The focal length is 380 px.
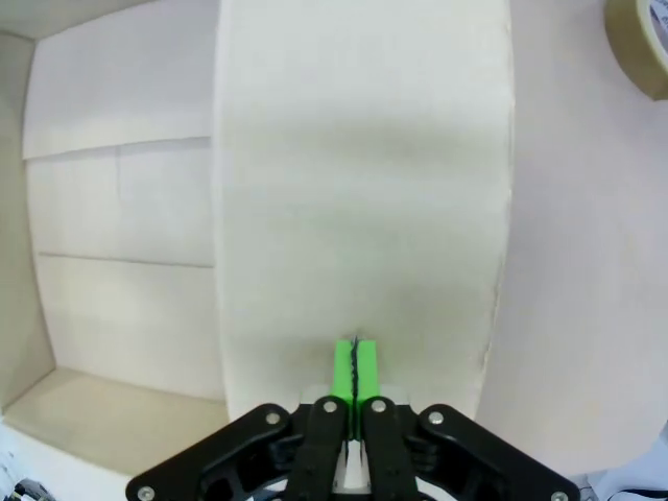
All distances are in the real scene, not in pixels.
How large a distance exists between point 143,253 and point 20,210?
0.152 m

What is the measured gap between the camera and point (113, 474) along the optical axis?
20.9 centimetres

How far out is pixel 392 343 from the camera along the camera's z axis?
0.172m

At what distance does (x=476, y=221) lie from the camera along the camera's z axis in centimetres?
15.6

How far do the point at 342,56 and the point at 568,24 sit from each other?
0.221m

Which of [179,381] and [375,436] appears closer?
[375,436]

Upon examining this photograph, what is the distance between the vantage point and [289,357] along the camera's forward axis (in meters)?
0.179

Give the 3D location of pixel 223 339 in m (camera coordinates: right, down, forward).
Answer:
(-0.056, 0.040, 0.179)

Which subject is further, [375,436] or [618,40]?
[618,40]

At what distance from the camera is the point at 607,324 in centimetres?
26.8

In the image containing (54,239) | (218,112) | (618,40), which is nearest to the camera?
(218,112)

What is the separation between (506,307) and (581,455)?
0.228 meters

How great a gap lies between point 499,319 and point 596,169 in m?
0.147

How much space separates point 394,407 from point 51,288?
35.3 centimetres

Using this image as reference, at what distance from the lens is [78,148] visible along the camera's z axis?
259mm

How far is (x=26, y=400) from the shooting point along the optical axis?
9.91 inches

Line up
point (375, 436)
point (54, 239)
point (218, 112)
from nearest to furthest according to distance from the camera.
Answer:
point (375, 436)
point (218, 112)
point (54, 239)

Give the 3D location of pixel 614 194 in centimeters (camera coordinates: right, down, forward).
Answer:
(23.0, -5.4, 24.2)

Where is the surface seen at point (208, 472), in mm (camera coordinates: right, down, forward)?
(-31, 52, 78)

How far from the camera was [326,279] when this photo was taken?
16.8 centimetres

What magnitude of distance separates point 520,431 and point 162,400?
33.4 cm

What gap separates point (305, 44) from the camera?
0.143 m
